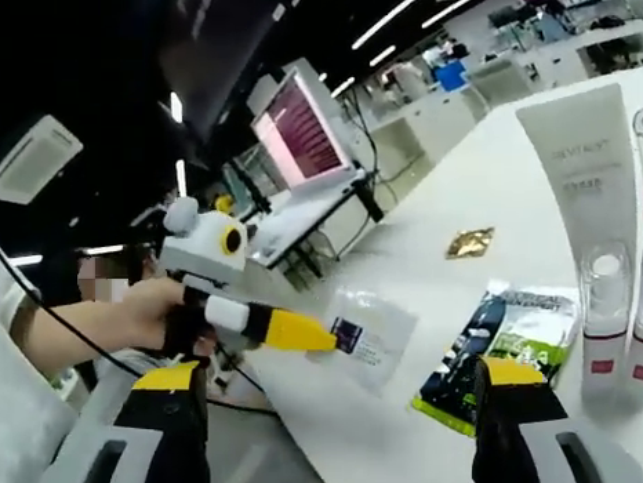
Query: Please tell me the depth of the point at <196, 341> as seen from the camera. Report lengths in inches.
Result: The point at <196, 341> sits about 10.1 inches away.
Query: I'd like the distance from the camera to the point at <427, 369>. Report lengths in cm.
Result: Depth: 25.4 centimeters.
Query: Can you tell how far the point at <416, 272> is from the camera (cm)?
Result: Roughly 41.0 centimeters.
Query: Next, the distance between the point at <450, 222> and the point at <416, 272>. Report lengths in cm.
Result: About 12.4 centimeters, straight-line.
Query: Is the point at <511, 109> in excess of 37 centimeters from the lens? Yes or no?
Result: Yes
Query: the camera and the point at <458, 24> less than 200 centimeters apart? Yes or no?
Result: No
